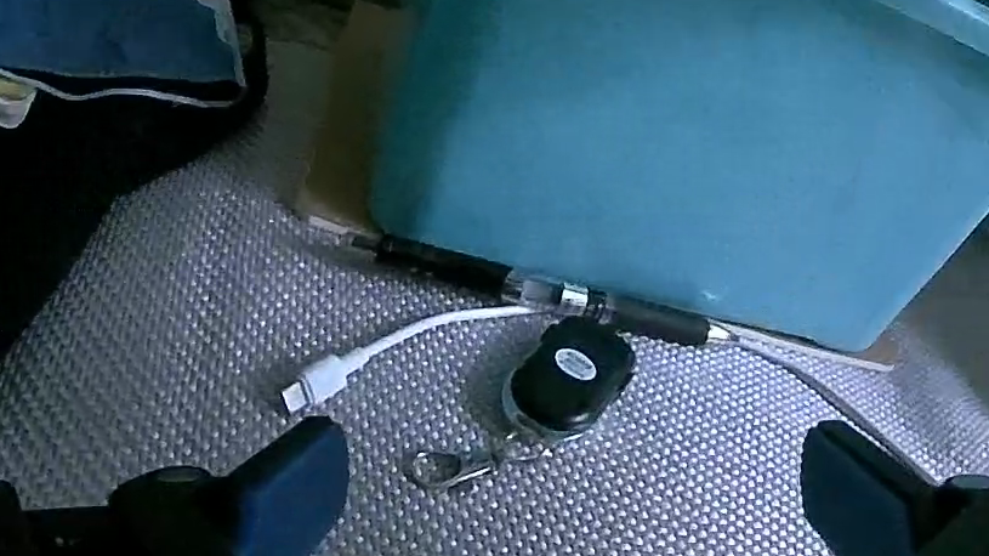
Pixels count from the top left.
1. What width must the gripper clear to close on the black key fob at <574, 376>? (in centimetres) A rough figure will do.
3 cm
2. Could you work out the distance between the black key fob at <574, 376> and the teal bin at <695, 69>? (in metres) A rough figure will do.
0.10 m
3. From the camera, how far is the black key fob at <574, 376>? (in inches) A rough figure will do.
10 in
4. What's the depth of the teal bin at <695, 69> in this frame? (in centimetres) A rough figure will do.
26 cm
